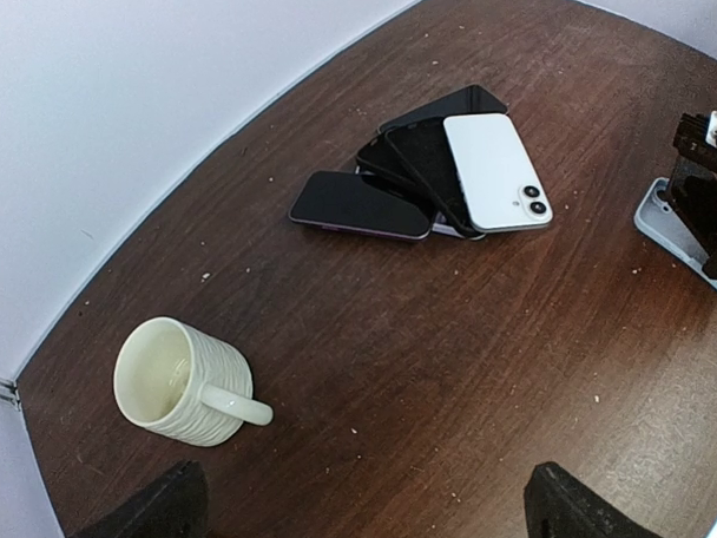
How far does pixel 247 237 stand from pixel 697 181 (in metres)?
0.451

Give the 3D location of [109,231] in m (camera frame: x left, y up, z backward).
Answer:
(0.363, 0.057, -0.500)

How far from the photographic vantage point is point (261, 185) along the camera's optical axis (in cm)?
46.3

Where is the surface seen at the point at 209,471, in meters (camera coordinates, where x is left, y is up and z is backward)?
(0.137, -0.182, -0.311)

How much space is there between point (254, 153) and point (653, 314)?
48.8 centimetres

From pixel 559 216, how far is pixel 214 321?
357 mm

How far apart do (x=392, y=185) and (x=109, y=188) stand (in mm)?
388

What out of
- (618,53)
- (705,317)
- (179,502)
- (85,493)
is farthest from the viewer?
(618,53)

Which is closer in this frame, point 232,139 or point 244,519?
point 244,519

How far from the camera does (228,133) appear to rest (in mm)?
541

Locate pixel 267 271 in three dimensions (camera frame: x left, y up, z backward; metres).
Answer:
(0.093, -0.003, -0.397)

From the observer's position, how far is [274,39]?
1.693 feet

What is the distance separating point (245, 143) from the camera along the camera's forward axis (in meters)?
0.516

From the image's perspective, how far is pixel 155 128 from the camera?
18.62 inches

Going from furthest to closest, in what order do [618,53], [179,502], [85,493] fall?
[618,53], [85,493], [179,502]

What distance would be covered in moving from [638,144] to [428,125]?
0.797 feet

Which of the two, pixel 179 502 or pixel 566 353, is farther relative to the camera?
pixel 566 353

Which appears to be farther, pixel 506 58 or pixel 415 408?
pixel 506 58

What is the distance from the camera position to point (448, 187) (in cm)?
33.7

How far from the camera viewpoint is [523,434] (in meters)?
0.263

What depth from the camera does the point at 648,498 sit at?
0.683 ft

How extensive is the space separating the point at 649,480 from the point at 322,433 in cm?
26.7

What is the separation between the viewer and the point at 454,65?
48.7cm
